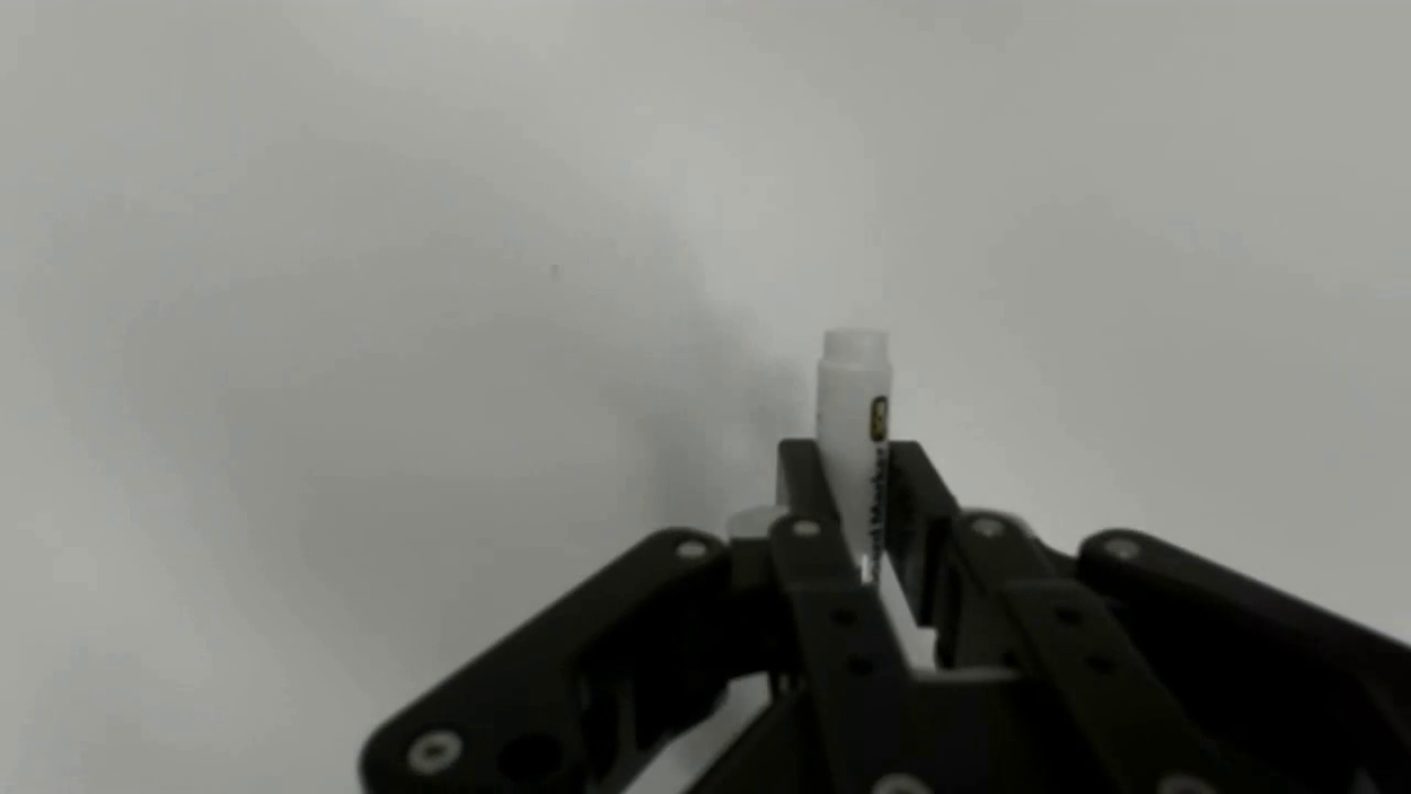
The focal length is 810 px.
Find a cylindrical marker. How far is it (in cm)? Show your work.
Pixel: (854, 367)
Opposite edges: (820, 454), (887, 457)
Size in pixels = √((887 - 820)² + (457 - 454)²) = 67 px
Physical size ≈ 1.3 cm
Depth = focal length · physical size / size in pixels = 810 · 1.3 / 67 = 15.7 cm
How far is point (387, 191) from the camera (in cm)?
19.7
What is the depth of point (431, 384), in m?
0.20
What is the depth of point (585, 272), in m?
0.20
